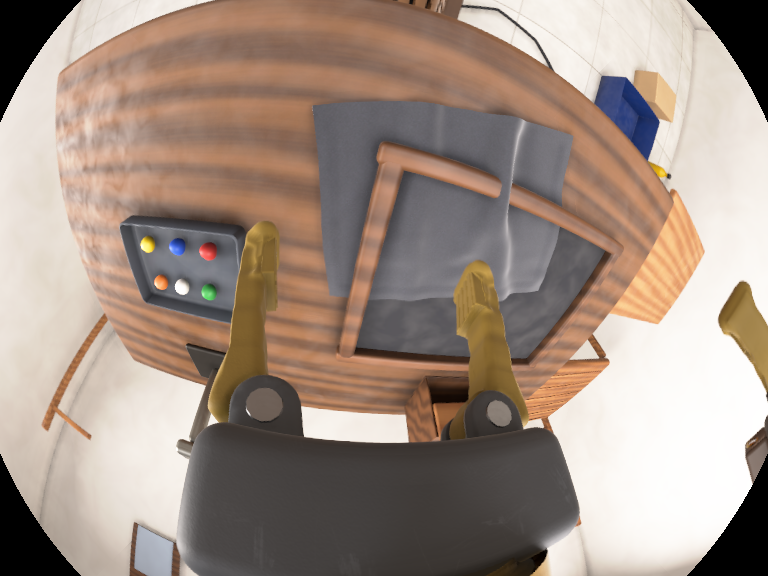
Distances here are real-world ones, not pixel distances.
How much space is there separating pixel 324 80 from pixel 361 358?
1.136 ft

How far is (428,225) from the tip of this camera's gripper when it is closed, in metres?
0.132

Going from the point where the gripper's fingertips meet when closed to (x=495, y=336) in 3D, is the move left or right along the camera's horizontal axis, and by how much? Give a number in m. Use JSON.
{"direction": "right", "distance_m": 0.051}

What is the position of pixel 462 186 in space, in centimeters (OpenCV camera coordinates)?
(7.3, -9.4, 21.4)

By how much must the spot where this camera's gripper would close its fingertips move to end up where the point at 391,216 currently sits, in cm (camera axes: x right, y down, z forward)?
(1.3, -5.5, 10.5)

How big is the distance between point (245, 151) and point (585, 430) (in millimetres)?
2462

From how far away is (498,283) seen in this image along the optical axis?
0.936 ft

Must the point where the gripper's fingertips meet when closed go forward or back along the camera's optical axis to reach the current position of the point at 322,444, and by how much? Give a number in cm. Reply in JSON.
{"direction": "back", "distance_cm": 9.6}

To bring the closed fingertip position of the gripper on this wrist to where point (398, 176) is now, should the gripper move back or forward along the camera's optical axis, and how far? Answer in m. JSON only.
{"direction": "forward", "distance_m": 0.070}

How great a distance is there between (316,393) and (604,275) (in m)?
0.570

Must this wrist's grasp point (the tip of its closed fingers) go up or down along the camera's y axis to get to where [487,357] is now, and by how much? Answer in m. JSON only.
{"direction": "down", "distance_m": 0.041}

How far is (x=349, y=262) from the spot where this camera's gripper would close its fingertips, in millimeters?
152

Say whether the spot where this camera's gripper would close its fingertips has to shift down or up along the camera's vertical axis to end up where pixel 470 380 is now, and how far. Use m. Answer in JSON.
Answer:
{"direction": "down", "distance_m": 0.052}

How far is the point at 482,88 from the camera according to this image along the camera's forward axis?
17.3cm

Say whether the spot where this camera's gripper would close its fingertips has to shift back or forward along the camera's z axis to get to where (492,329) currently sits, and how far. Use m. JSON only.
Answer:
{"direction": "back", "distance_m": 0.036}

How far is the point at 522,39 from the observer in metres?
0.556

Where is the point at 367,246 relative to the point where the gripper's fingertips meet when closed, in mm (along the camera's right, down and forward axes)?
(-11, -26, 111)

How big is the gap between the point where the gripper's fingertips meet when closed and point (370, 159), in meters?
0.131

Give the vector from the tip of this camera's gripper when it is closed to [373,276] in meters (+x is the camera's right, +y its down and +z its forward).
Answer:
(-0.006, 0.002, 0.137)

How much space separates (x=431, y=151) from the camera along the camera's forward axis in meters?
0.201
